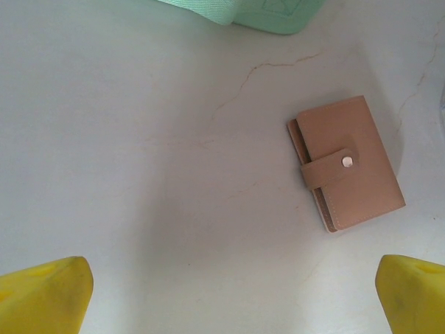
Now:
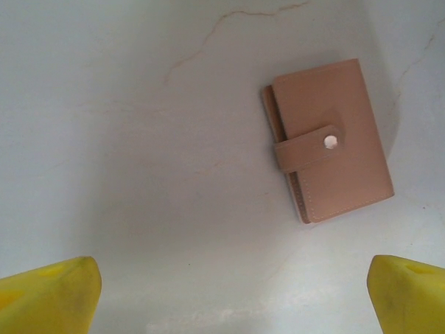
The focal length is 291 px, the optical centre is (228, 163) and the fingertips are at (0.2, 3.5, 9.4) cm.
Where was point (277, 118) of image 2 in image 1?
[302, 144]
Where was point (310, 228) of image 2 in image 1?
[336, 237]
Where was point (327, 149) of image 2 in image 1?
[345, 167]
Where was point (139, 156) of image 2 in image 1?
[193, 179]
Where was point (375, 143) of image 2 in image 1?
[384, 162]
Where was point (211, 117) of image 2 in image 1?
[249, 146]
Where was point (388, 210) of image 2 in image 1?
[402, 220]
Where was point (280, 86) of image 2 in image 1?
[303, 119]
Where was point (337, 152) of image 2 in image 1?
[353, 169]
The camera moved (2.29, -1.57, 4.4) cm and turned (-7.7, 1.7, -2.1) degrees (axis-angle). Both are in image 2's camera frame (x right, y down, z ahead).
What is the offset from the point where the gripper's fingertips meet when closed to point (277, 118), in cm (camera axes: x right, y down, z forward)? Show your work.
Same point in image 1: (302, 144)
Lens distortion: small
Without the rotation = (302, 144) rotated by (7.7, -1.7, 2.1) degrees = (295, 107)
Shift in x = 295 - 277 = 18 px
Pixels from centre = 295 - 228 = 67 px
Depth = (focal length × move right - pixels from centre × move ahead) / shift = (291 × 2.29 - 67 × 4.4) / 18 = (666.39 - 294.8) / 18 = 371.59 / 18 = 20.6 cm
Right of the camera = (x - centre x) × depth / focal length = (277 - 228) × 20.6 / 291 = 3.5 cm
Down from the camera = (y - centre y) × depth / focal length = (118 - 163) × 20.6 / 291 = -3.2 cm
Offset = (right, down, depth) - fingertips = (3.5, -3.2, 20.6) - (0.2, 3.5, 9.4) = (3.3, -6.7, 11.2) cm
Would the fingertips close on that exact spot? no
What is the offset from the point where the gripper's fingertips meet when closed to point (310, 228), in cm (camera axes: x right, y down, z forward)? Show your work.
Same point in image 1: (336, 237)
Lens distortion: small
Without the rotation = (336, 237) rotated by (7.7, -1.7, 2.1) degrees = (322, 200)
Shift in y = 200 - 228 = -28 px
Pixels from centre = 200 - 163 = 37 px
Depth = (focal length × move down - pixels from centre × move ahead) / shift = (291 × (-1.57) - 37 × 4.4) / (-28) = (-456.87 - 162.8) / (-28) = -619.67 / (-28) = 22.1 cm
Right of the camera = (x - centre x) × depth / focal length = (310 - 228) × 22.1 / 291 = 6.2 cm
Down from the camera = (y - centre y) × depth / focal length = (228 - 163) × 22.1 / 291 = 4.9 cm
Offset = (right, down, depth) - fingertips = (6.2, 4.9, 22.1) - (0.2, 3.5, 9.4) = (6.0, 1.4, 12.7) cm
Would the fingertips close on that exact spot? no
